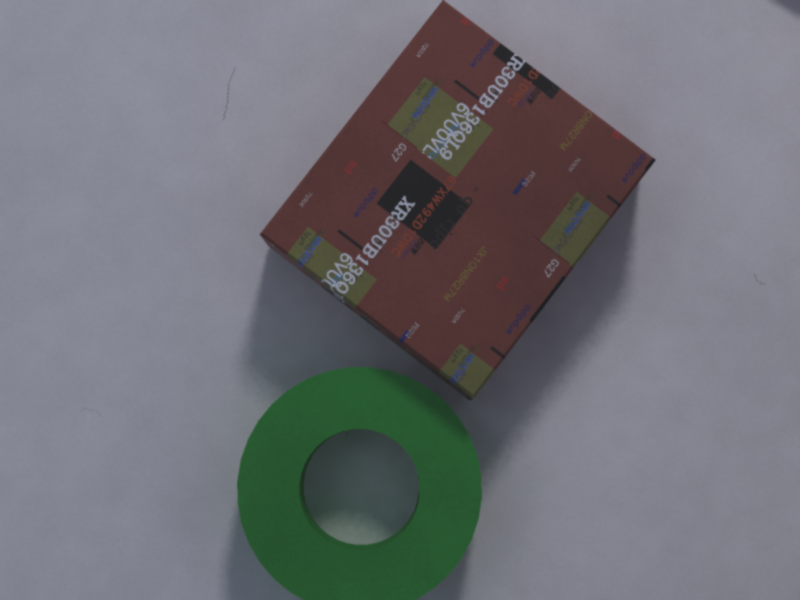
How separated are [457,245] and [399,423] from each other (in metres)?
0.05

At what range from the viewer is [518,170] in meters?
0.40

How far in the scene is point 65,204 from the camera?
42.2 cm

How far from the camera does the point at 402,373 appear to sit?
41.8 centimetres

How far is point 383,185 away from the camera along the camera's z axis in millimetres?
394

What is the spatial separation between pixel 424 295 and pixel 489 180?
35 millimetres

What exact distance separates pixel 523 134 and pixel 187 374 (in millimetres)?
115

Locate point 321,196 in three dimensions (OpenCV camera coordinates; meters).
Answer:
(-0.021, -0.027, 0.394)

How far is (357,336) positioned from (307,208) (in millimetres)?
44

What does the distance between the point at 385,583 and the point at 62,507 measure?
0.307ft

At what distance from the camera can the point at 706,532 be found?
16.31 inches

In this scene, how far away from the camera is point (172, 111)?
42.4 centimetres

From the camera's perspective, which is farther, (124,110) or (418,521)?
(124,110)

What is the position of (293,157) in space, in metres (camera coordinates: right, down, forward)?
(-0.030, -0.040, 0.423)

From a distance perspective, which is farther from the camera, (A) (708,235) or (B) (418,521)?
(A) (708,235)

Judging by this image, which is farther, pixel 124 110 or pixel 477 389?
pixel 124 110

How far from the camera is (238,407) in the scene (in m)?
0.42

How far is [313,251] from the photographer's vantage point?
0.39 metres

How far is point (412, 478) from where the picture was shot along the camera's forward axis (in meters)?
0.42

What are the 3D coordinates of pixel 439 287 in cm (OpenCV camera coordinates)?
(1.0, -0.3, 39.2)

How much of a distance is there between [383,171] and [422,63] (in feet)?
0.10
